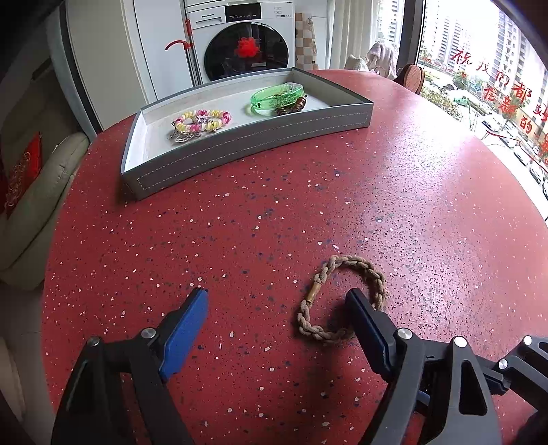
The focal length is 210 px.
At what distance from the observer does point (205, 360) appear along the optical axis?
0.104 metres

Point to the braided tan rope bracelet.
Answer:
(340,298)

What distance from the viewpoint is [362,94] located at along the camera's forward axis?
0.316 meters

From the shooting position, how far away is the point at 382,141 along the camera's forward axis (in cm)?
21.7

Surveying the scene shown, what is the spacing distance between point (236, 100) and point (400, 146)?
254 millimetres

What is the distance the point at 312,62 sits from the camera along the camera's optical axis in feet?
3.454

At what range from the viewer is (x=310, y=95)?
0.289 m

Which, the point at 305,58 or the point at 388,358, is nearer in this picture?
the point at 388,358

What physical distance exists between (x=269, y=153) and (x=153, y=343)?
0.190m

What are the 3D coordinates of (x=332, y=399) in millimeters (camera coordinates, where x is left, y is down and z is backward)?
(-31, 93, -89)

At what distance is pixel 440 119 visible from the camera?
281 mm

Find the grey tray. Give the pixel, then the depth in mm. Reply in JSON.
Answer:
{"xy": [247, 143], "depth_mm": 189}

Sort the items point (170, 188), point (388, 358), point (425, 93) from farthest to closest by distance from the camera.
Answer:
point (425, 93), point (170, 188), point (388, 358)

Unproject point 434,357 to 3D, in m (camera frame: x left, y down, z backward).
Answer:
(-0.061, 0.048, -0.053)

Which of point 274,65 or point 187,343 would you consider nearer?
point 187,343

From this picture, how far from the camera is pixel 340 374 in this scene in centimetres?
9.7

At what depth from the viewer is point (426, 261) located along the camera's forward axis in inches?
5.16

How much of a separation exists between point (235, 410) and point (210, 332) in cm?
5.1

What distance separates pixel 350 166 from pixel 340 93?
15.4 cm
